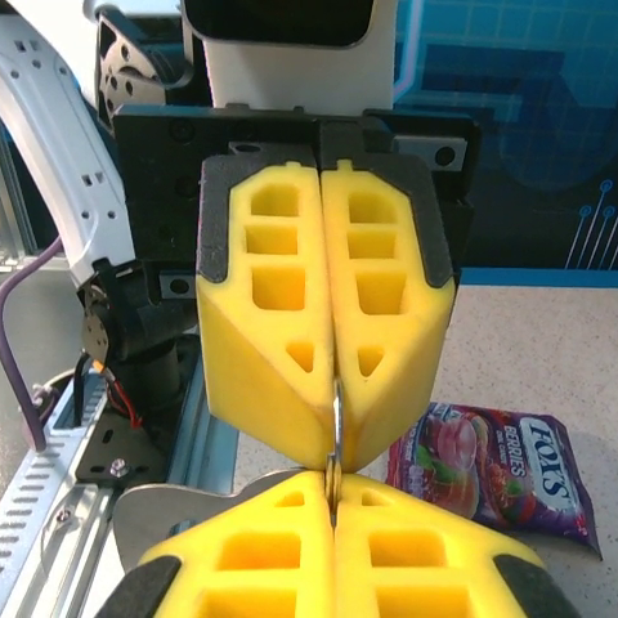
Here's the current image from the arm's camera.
Input: Lateral shift needed to align the end effector with the purple snack packet in metres?
Output: 0.13 m to the right, roughly.
Input: Guess how far the purple snack packet is from the lens. I need it in metres.
Output: Somewhere near 0.40 m.
